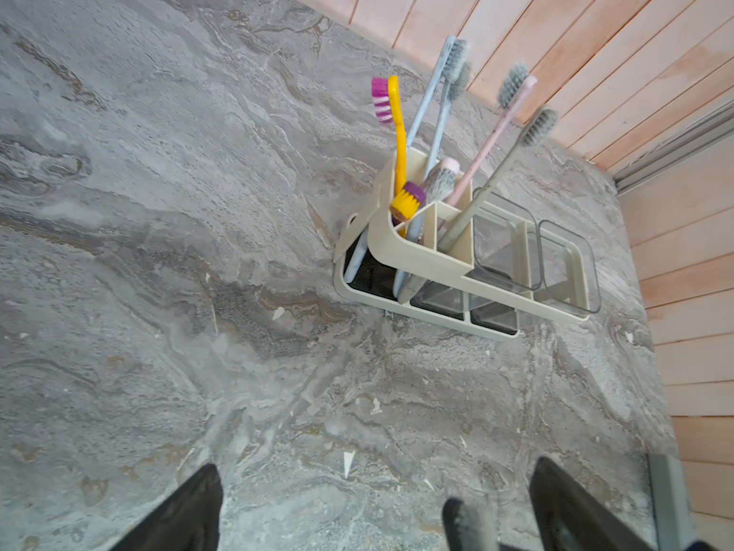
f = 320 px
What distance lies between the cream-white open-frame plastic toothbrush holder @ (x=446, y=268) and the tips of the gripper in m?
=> 0.161 m
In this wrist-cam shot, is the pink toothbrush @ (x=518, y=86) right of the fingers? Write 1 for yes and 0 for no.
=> 1
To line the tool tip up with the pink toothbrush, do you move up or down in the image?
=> up
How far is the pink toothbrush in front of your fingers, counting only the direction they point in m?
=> 0.148 m
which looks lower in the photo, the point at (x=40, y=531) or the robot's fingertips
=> the point at (x=40, y=531)
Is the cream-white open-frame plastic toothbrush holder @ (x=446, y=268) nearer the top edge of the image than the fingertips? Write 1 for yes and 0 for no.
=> 1
